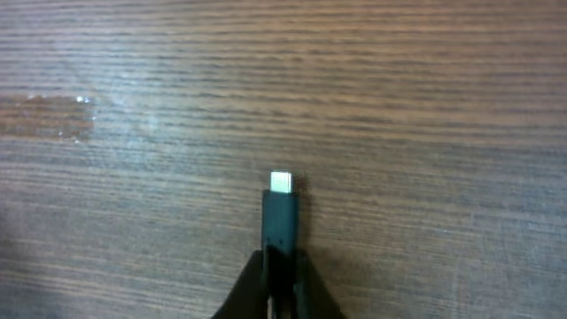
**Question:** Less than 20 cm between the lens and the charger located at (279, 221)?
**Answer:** yes

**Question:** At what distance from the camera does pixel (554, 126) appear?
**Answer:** around 8.7 cm

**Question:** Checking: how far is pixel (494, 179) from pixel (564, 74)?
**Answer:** around 3.7 cm

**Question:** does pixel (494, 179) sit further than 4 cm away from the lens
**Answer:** yes

